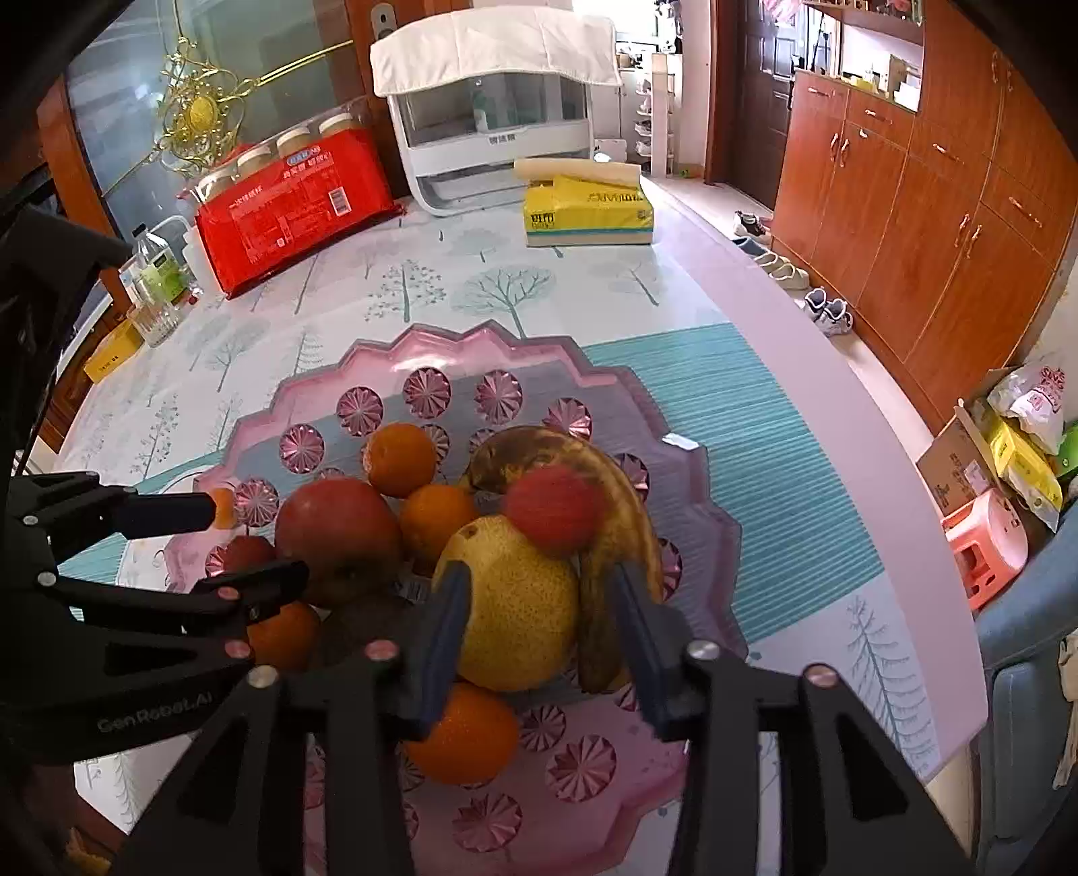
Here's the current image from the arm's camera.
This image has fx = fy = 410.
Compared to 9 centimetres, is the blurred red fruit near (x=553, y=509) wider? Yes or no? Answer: No
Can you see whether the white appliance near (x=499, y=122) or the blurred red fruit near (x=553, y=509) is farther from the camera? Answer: Looking at the white appliance near (x=499, y=122) and the blurred red fruit near (x=553, y=509), the one further back is the white appliance.
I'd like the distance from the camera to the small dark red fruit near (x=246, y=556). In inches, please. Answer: The small dark red fruit near (x=246, y=556) sits 6.2 inches from the camera.
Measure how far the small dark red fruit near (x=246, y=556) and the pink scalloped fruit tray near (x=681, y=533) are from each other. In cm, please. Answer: The small dark red fruit near (x=246, y=556) and the pink scalloped fruit tray near (x=681, y=533) are 19.7 centimetres apart.
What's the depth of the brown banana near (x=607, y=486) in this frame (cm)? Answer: Looking through the camera, the brown banana near (x=607, y=486) is about 15.4 centimetres away.
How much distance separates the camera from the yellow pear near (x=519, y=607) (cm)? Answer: Looking through the camera, the yellow pear near (x=519, y=607) is about 13.4 centimetres away.
